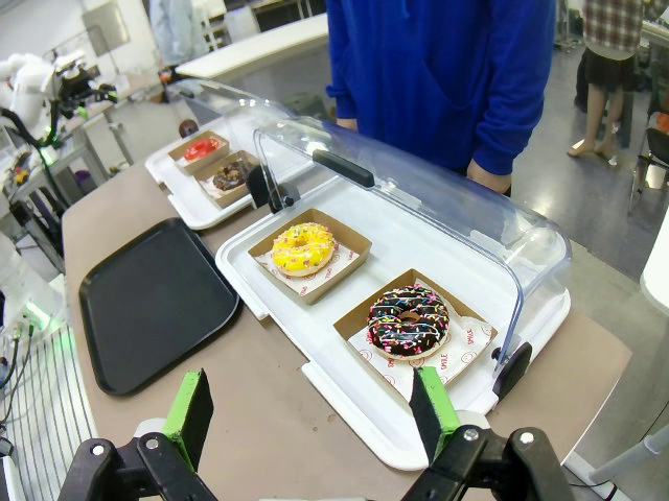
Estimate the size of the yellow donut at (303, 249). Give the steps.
Actual size ≈ 9.1 cm
Edge pixels: (277, 266), (329, 232)
Apparent size = √((329 - 277)² + (266 - 232)²) = 62 px
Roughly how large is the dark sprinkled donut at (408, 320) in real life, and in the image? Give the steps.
Actual size ≈ 9.3 cm
Edge pixels: (368, 321), (448, 321)
Apparent size = 448 - 368 = 80 px
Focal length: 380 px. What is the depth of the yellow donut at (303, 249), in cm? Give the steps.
Depth = focal length · actual size / apparent size = 380 · 9.1 / 62 = 55.8 cm
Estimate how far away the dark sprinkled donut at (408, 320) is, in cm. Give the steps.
Depth = focal length · actual size / apparent size = 380 · 9.3 / 80 = 44.2 cm
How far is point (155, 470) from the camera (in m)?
0.07
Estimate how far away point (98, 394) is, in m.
0.47
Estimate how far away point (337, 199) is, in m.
0.67
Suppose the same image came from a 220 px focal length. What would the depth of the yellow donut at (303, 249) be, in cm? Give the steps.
Depth = focal length · actual size / apparent size = 220 · 9.1 / 62 = 32.3 cm
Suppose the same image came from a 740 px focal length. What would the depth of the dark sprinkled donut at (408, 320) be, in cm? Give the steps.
Depth = focal length · actual size / apparent size = 740 · 9.3 / 80 = 86.0 cm
